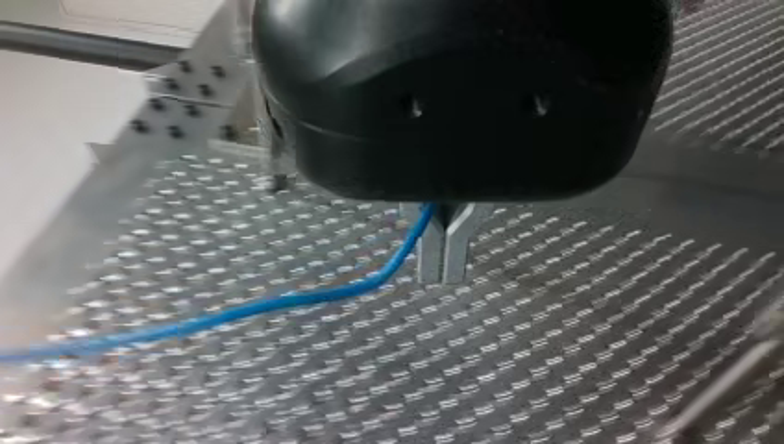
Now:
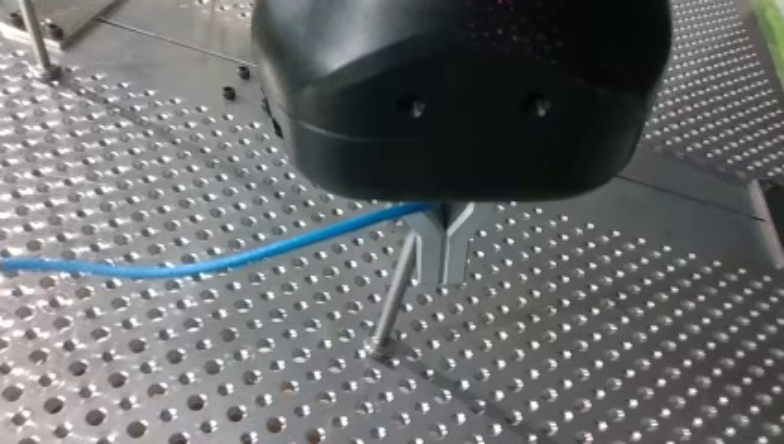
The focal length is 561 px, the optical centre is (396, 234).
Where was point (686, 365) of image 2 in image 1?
out of view
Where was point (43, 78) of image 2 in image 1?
[268, 189]
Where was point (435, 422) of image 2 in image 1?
out of view
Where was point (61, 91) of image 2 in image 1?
[289, 200]
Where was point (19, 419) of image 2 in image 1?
out of view
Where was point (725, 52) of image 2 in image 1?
out of view
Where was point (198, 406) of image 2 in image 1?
out of view
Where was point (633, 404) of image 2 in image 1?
out of view
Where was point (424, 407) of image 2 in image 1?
out of view
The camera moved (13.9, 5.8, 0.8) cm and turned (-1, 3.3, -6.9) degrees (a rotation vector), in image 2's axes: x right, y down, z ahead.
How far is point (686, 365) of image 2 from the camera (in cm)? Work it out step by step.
Match in image 1: out of view, so can't triangulate
Estimated depth ≈ 35.7 cm
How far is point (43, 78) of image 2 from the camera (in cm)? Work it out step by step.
Match in image 1: (268, 189)
Lens distortion: small
Corrected for the turn = (268, 189) rotated by (1, -3.3, 6.9) degrees = (240, 161)
Shift in x = 240 - 43 = 197 px
Pixels from centre = 240 - 396 = -156 px
Depth = (focal length · move right - pixels from centre · move ahead) / shift = (561 · 13.9 - (-156) · 0.8) / 197 = (7797.9 - (-124.8)) / 197 = 7922.7 / 197 = 40.2 cm
